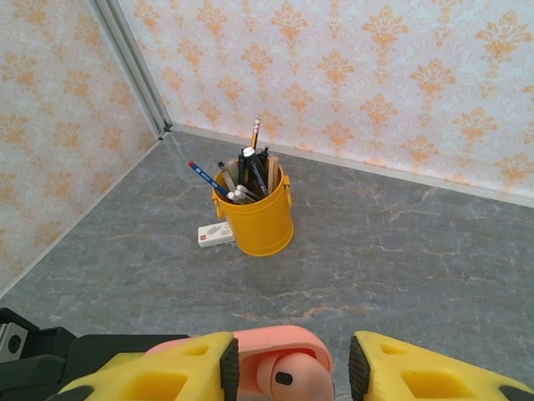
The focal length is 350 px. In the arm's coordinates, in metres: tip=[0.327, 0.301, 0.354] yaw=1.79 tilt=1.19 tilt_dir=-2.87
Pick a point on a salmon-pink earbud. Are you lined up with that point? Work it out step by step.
Salmon-pink earbud: pixel (286, 385)
Spot straight below the gripper: (298, 359)
Gap right in the picture ~ -0.003 m
Gap up in the picture ~ -0.006 m
Picture right, in the arm's axes = (cos(yaw), sin(yaw)) = (cos(1.79), sin(1.79)) = (-0.217, 0.976)
Picture up, in the arm's axes = (-sin(yaw), cos(yaw)) = (-0.976, -0.217)
Move = gap right * picture right + gap up * picture up = -0.003 * (-0.217, 0.976) + (-0.006) * (-0.976, -0.217) = (0.007, -0.002) m
Goal = tip + move = (0.327, 0.301) + (0.007, -0.002) = (0.334, 0.299) m
Length of the move = sqrt(0.007**2 + (-0.002)**2) = 0.007 m
Lined up (within 0.02 m)? 0.007 < 0.02, so yes
